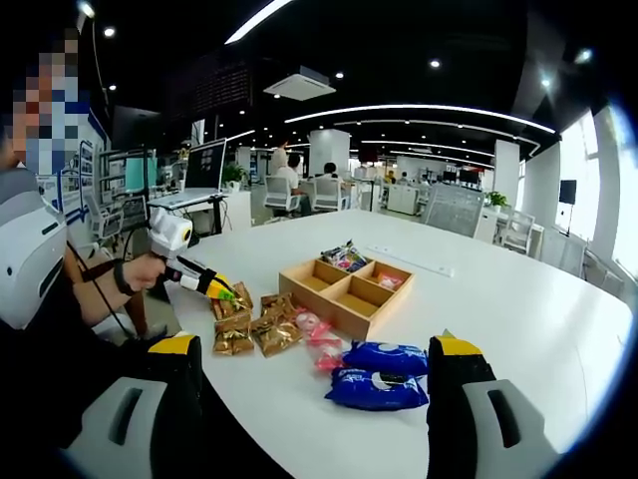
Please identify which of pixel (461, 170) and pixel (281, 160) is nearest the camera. pixel (281, 160)
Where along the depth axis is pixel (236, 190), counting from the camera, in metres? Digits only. 2.2
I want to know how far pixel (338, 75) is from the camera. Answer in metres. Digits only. 2.4
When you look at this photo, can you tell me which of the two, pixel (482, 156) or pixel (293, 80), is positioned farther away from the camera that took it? pixel (482, 156)
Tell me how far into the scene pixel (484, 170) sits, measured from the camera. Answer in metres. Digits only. 4.1
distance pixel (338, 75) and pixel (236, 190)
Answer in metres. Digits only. 2.3
